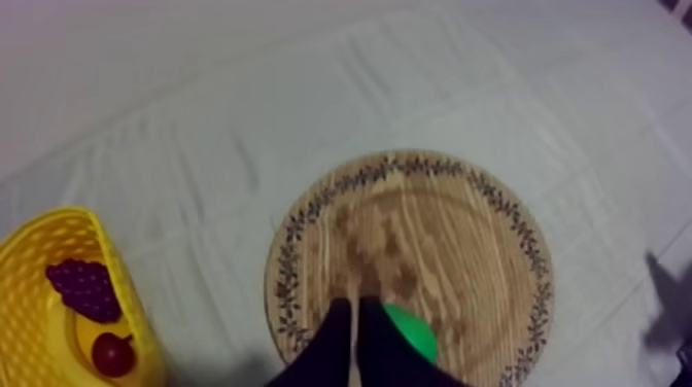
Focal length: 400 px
**Question:** how far between the small red fruit at (x=111, y=353) and the point at (x=549, y=253)
[m] Round it.
**Answer:** The distance is about 0.51 metres.

**Question:** Looking at this photo, what's the depth of the point at (x=413, y=143)? [m] Round it.
**Answer:** 0.53 metres, roughly.

**Question:** Is the gap between the camera and the small red fruit at (x=111, y=353) smaller than 0.66 metres? (Y/N)
**Answer:** Y.

**Question:** Guess how far the point at (x=26, y=48) is from the lens. [m] Round it.
**Answer:** The point at (x=26, y=48) sits about 0.53 metres away.

**Question:** is the point at (x=549, y=253) closer than 0.2 metres to the camera
(Y/N)
**Answer:** N.

**Question:** Give the depth of the point at (x=398, y=49) relative to the camera. [m] Round it.
**Answer:** Depth: 0.60 metres.

**Question:** From this vantage point, how far off is the point at (x=469, y=247)? [m] Round it.
**Answer:** Maybe 0.45 metres.

**Question:** How far away does the point at (x=80, y=265) sit from the point where this was shot? [m] Round it.
**Answer:** The point at (x=80, y=265) sits about 0.39 metres away.

